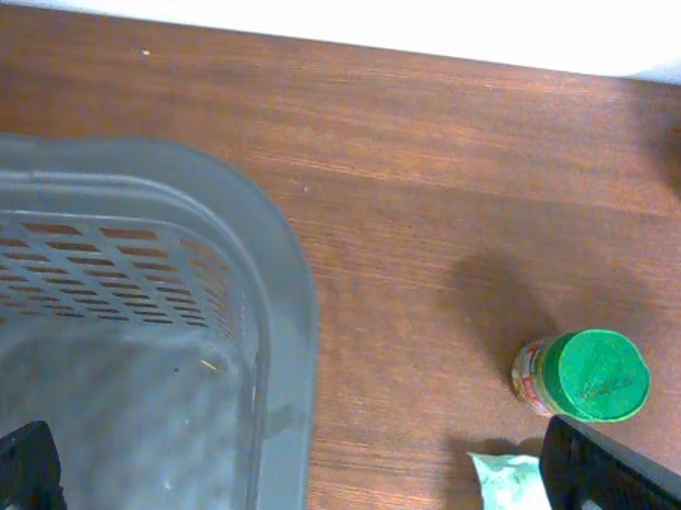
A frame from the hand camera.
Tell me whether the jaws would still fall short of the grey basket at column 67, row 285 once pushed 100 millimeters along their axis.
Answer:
Yes
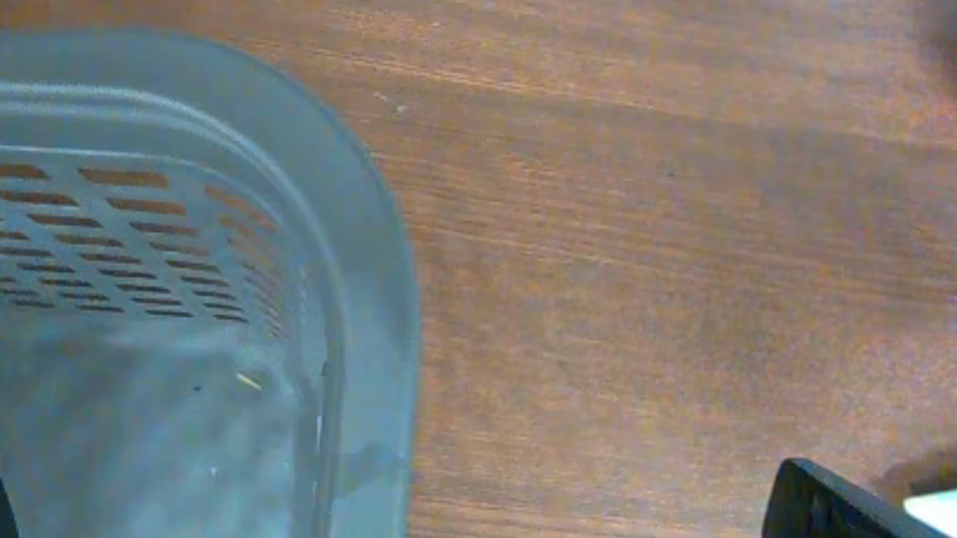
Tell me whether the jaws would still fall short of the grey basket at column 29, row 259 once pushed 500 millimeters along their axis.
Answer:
No
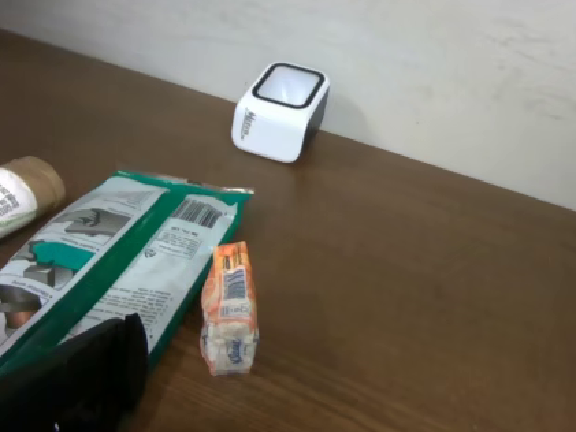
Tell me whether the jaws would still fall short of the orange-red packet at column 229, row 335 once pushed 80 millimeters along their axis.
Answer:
Yes
